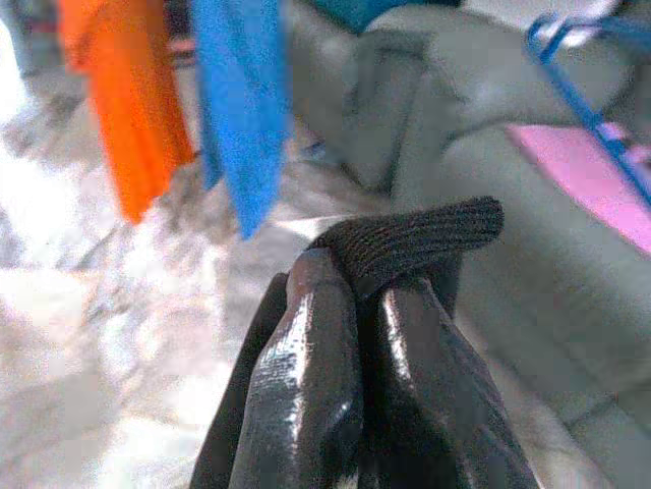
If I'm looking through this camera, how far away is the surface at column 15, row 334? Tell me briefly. Close to 81.3 cm.
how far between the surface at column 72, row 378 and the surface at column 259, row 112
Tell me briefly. 62.1 cm
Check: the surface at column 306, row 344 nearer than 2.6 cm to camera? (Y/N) N.
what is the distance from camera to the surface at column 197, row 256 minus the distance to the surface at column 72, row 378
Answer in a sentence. The surface at column 197, row 256 is farther by 24.7 cm.
